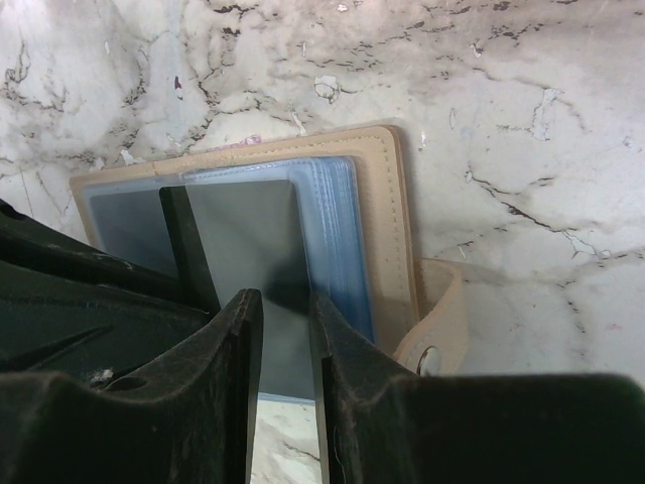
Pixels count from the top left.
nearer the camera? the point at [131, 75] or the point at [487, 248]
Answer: Pretty sure it's the point at [487, 248].
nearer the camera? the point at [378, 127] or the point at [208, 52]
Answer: Pretty sure it's the point at [378, 127].
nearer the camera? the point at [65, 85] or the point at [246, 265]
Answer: Pretty sure it's the point at [246, 265].
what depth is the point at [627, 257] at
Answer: Roughly 10.8 cm from the viewpoint.
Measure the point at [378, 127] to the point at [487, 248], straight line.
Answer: That's roughly 4.5 cm.
